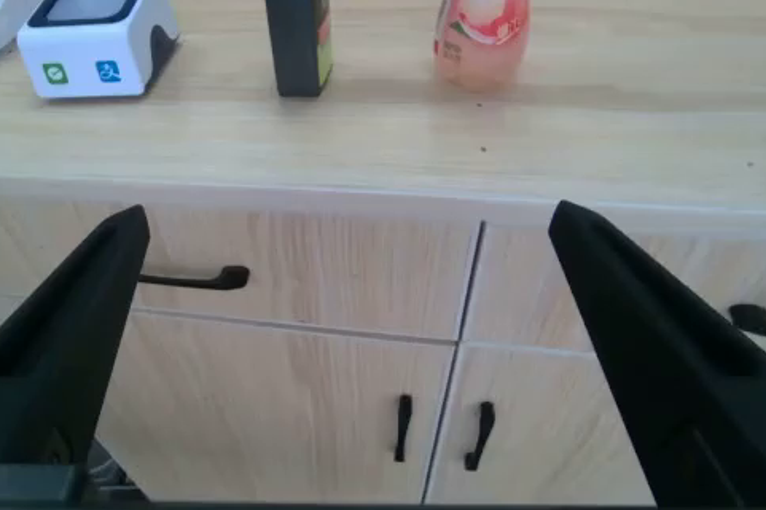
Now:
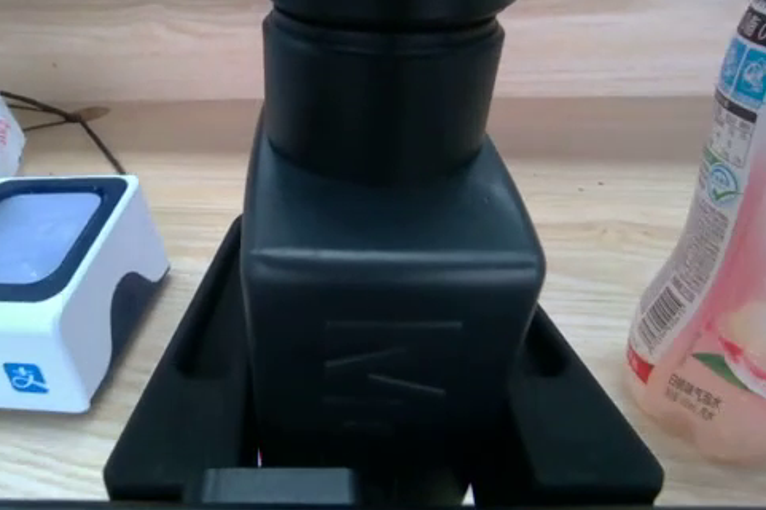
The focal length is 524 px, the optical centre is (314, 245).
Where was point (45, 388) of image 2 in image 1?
[119, 77]
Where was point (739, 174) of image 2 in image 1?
out of view
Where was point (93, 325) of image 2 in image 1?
[142, 45]
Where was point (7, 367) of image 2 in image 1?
[97, 64]
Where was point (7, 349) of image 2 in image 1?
[98, 51]
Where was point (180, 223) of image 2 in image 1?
[182, 18]
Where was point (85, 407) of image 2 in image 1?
[141, 90]
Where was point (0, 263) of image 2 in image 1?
[84, 10]
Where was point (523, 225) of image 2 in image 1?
out of view
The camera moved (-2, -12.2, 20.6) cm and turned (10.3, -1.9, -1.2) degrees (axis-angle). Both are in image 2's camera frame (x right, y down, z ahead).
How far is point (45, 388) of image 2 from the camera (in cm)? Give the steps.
In image 1: (119, 77)
Lens distortion: small
With the camera's turn undone = (119, 77) rotated by (-10.3, 1.9, 1.2) degrees = (148, 174)
Disparity in y = 174 − 388 = -214 px
Pixels from centre = 174 − 245 = -71 px
Depth = (focal length × move down − pixels from centre × move ahead) / disparity = (524 × (-12.2) − (-71) × 20.6) / (-214) = (-6392.8 − (-1462.6)) / (-214) = -4930.2 / (-214) = 23.0 cm
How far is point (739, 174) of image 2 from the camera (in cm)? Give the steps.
In image 1: out of view, so can't triangulate
Estimated depth ≈ 14.9 cm
